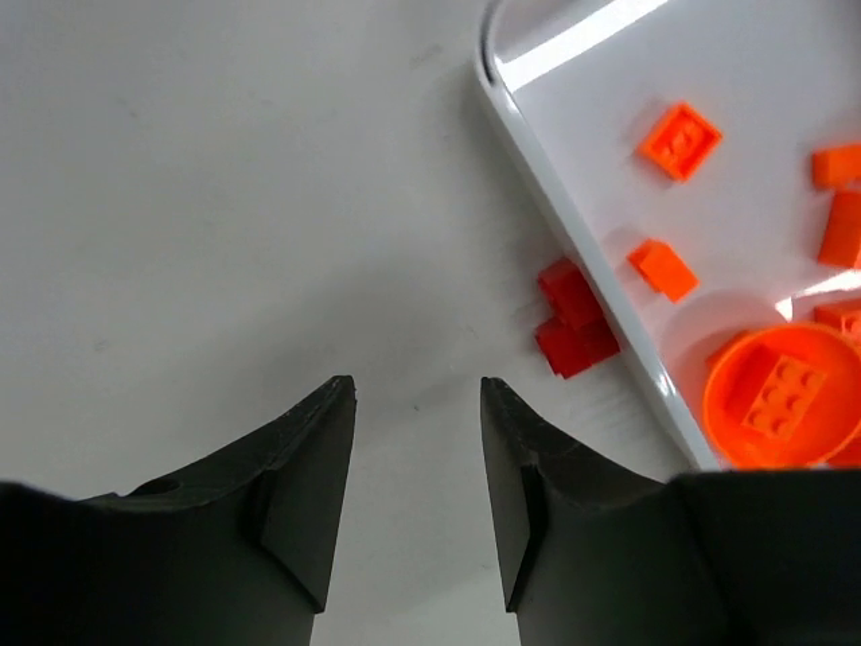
Query: If the arm adds an item to the right end of the row formed by the round orange disc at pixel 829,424 and the small orange lego at pixel 682,137, which one does it go next to, the round orange disc or the small orange lego at pixel 682,137?
Options: the round orange disc | the small orange lego
Result: the round orange disc
Query: If the small orange lego at pixel 682,137 and the round orange disc traded places in a tray, with the small orange lego at pixel 682,137 moving to where the round orange disc is, which way in the image would the small orange lego at pixel 682,137 move, right or left?
Options: right | left
Result: right
Query: If a banner gradually covered the image from the bottom up, which of the round orange disc or the small orange lego at pixel 682,137 would be hidden first?
Options: the small orange lego | the round orange disc
Result: the round orange disc
Query: Trimming the image upward from its lower edge, which of the round orange disc or the small orange lego at pixel 682,137 is the last to be trimmed off?
Options: the round orange disc | the small orange lego
Result: the small orange lego
